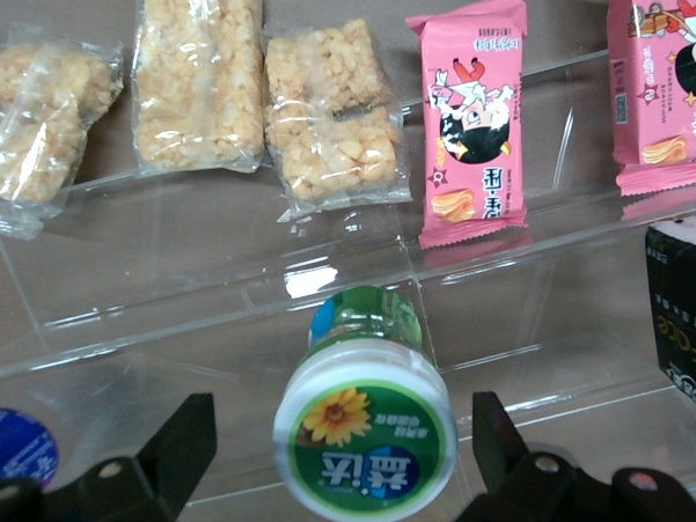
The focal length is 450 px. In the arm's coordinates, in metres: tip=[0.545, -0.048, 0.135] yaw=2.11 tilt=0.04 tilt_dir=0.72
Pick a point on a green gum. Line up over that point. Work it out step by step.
Green gum: at (365, 423)
Where the gripper would land: (347, 398)
Gap right in the image ≈ 0.008 m
Gap up in the image ≈ 0.007 m (measured in the arm's xy plane; from this camera angle, the point appears below the landing spot)
Image right, in the arm's axes = (cos(yaw), sin(yaw)) = (cos(2.11), sin(2.11)) = (-0.513, 0.858)
Image up, in the arm's axes = (-sin(yaw), cos(yaw)) = (-0.858, -0.513)
Move = gap right × image right + gap up × image up = 0.008 × (-0.513, 0.858) + 0.007 × (-0.858, -0.513) = (-0.010, 0.003) m
Goal = tip + move = (0.545, -0.048) + (-0.010, 0.003) = (0.535, -0.045) m
Length of the move = √((-0.010)² + 0.003²) = 0.010 m
Already lined up (within 0.02 m)? 0.010 < 0.02, so yes
